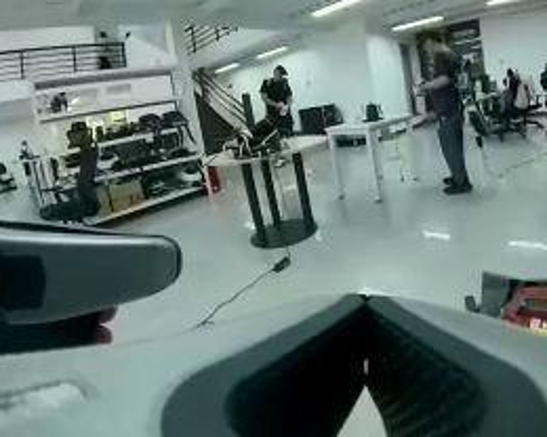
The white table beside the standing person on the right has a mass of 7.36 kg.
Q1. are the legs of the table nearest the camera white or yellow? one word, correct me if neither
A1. Black

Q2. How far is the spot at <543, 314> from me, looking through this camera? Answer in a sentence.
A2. The camera is 2.0 feet from the spot at <543, 314>.

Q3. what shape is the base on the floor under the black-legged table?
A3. It's a flat round disc.

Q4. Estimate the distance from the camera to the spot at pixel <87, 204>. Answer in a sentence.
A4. The camera is 11.1 feet from the spot at pixel <87, 204>.

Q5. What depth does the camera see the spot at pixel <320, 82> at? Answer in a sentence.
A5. That's 15.3 feet.

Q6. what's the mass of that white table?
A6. The white table's mass is 7.36 kg.

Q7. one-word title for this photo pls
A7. Workspace

